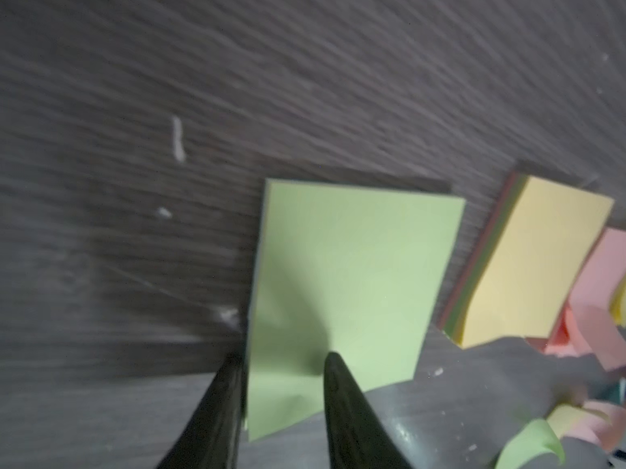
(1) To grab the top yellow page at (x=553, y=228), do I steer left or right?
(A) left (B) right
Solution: B
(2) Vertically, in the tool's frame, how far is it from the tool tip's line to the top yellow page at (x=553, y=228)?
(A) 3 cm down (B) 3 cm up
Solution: B
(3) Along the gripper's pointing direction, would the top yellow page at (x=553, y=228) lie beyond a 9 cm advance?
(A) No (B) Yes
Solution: A
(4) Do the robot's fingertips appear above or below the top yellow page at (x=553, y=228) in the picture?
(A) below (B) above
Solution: A
